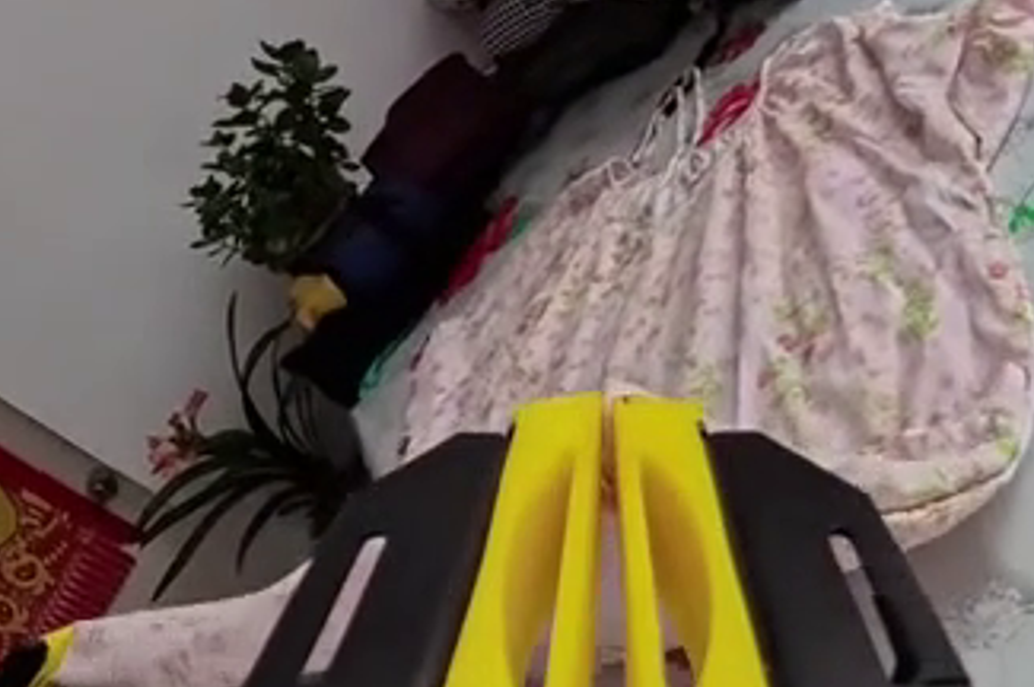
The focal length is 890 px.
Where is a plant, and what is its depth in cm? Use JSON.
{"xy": [268, 186], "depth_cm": 204.2}
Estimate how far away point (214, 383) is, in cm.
257.5
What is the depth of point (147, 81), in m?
2.236
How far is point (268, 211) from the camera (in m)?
2.051
